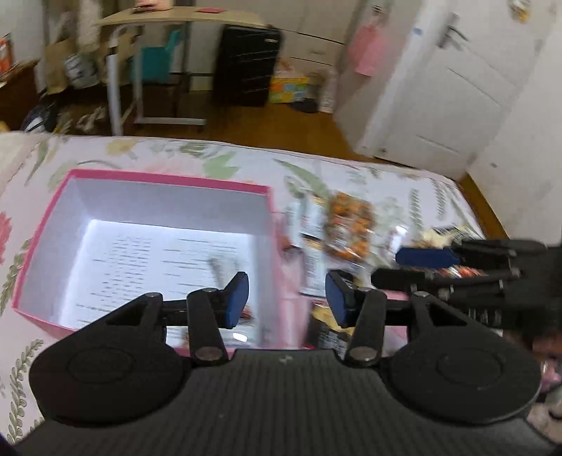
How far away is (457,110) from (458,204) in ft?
3.37

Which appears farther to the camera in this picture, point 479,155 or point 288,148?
point 479,155

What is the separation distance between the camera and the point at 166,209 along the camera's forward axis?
339 millimetres

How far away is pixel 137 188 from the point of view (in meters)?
0.30

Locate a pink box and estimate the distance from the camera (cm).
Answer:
(168, 182), 30.4 cm

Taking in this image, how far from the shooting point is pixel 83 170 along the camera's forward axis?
0.874 feet

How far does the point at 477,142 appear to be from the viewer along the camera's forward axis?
1410 millimetres

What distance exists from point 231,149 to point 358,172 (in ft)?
0.95

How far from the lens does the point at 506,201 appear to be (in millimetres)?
1273

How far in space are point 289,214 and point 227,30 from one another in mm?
1229

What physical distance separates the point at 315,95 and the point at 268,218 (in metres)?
1.70

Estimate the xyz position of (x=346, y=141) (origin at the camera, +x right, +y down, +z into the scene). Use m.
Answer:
(0.392, -0.467, 1.564)

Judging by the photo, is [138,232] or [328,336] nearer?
[328,336]

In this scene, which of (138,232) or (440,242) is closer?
(138,232)

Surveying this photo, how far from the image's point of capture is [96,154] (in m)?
0.43

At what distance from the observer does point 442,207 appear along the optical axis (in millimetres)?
576

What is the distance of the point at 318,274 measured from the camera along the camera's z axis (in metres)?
0.36

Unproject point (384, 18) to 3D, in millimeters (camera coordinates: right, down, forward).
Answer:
(566, -1111, 1080)

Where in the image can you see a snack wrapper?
[248, 316]
